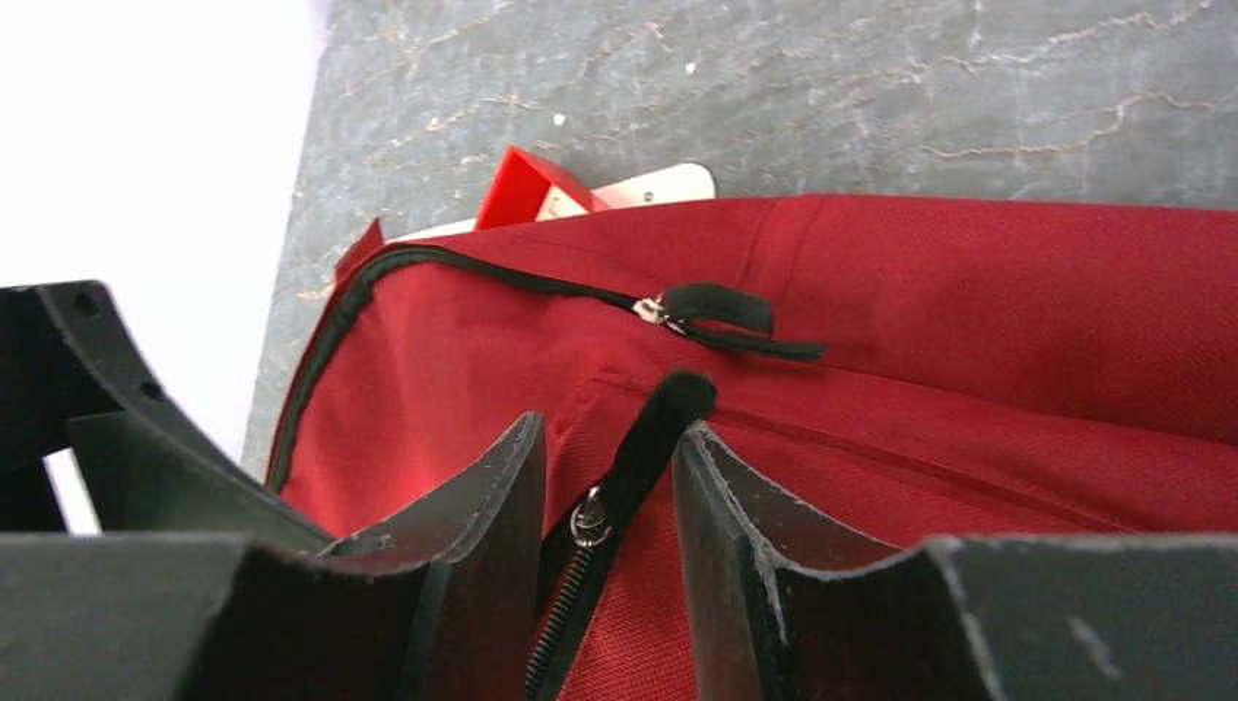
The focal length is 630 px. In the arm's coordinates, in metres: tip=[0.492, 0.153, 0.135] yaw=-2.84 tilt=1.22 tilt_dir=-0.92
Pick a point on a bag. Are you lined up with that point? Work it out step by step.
Bag: at (981, 390)
Spot straight below the gripper: (832, 443)
Gap right in the picture ≈ 0.063 m
Gap up in the picture ≈ 0.010 m
Picture right, in the arm's axes = (cos(yaw), sin(yaw)) = (cos(-2.84), sin(-2.84)) = (-0.955, -0.297)
Picture up, in the arm's axes = (-sin(yaw), cos(yaw)) = (0.297, -0.955)
Move = gap right × picture right + gap up × picture up = 0.063 × (-0.955, -0.297) + 0.010 × (0.297, -0.955) = (-0.057, -0.028) m
Goal = tip + move = (0.492, 0.153) + (-0.057, -0.028) = (0.435, 0.125) m
Distance to move = √((-0.057)² + (-0.028)²) = 0.064 m
Lined up (within 0.02 m)? 0.064 ≥ 0.02, so no
